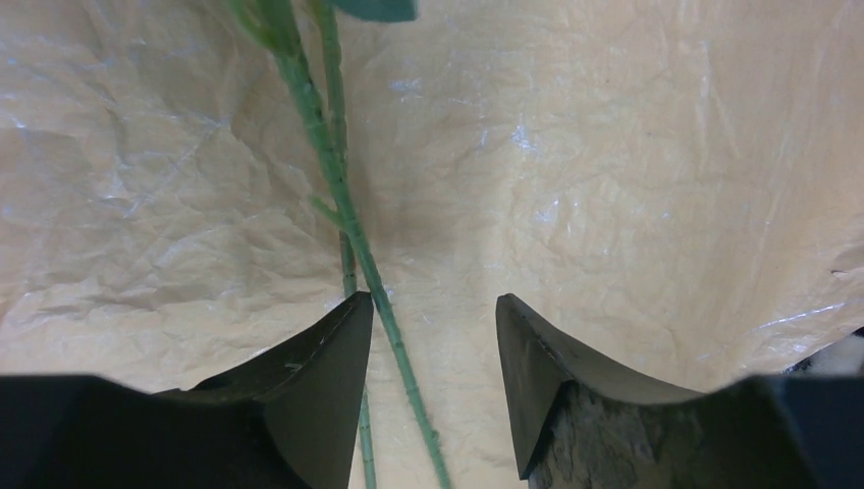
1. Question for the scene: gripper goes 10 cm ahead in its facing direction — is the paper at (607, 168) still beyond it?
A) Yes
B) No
B) No
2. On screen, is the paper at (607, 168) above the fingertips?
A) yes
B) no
A) yes
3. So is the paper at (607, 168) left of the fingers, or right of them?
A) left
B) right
B) right
